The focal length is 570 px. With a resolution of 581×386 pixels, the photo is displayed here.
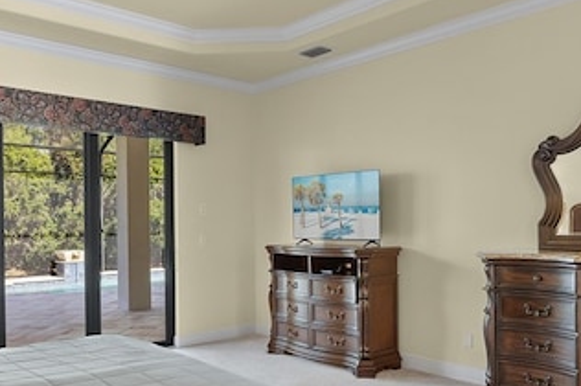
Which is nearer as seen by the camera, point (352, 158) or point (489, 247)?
point (489, 247)

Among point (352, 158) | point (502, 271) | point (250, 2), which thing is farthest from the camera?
point (352, 158)

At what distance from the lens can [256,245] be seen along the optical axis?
6.30 metres

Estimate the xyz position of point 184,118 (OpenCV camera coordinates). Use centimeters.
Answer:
(-105, -73, 565)

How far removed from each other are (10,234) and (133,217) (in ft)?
4.17

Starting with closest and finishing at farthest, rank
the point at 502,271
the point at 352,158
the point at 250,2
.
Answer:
1. the point at 502,271
2. the point at 250,2
3. the point at 352,158

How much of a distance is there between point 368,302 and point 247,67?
256 centimetres

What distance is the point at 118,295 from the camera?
5.83 metres

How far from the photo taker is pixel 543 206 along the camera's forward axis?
13.2 ft

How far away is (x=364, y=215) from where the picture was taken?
4.97m

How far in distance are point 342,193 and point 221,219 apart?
1.52 metres

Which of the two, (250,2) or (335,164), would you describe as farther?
(335,164)

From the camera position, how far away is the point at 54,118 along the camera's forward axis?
4782 mm

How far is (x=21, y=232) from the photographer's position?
478cm

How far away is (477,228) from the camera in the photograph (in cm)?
440

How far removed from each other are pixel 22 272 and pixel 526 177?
4098 millimetres

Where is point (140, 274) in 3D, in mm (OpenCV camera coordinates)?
(-1608, 884, 6024)

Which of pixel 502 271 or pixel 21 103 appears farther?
pixel 21 103

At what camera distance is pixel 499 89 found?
14.2ft

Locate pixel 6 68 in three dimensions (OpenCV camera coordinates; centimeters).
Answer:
(-230, -100, 462)

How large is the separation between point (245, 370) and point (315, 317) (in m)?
0.77

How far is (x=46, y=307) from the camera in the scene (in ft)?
16.8

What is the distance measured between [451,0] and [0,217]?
12.7ft
